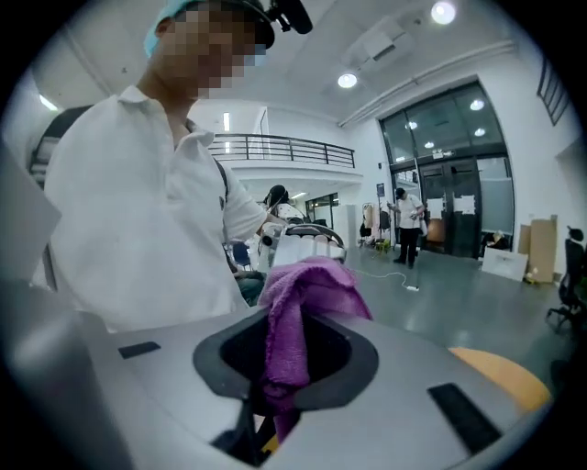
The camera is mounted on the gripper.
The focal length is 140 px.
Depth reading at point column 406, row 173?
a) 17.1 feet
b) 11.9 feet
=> b)
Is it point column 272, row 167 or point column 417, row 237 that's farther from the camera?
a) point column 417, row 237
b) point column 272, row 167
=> b)
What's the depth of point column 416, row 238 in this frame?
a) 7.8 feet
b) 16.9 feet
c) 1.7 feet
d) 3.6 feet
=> a)
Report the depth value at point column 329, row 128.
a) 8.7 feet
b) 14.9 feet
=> b)
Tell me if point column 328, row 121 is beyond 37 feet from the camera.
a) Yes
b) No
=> b)
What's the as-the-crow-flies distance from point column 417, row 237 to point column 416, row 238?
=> 0.1 feet
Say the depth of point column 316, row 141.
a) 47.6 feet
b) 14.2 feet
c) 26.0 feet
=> b)
